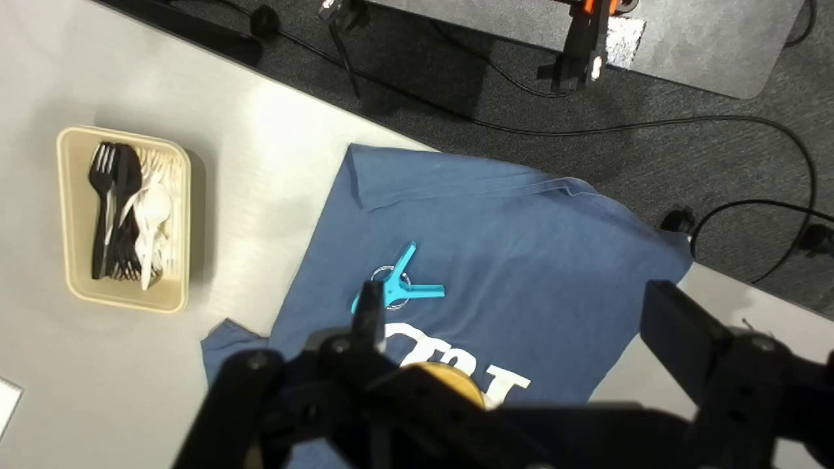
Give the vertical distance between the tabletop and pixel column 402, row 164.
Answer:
0.022 meters.
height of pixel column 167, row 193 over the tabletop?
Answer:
0.018 meters.
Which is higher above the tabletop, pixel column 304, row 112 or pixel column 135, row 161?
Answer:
Pixel column 135, row 161.
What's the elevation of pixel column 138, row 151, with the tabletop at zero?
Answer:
0.016 meters.
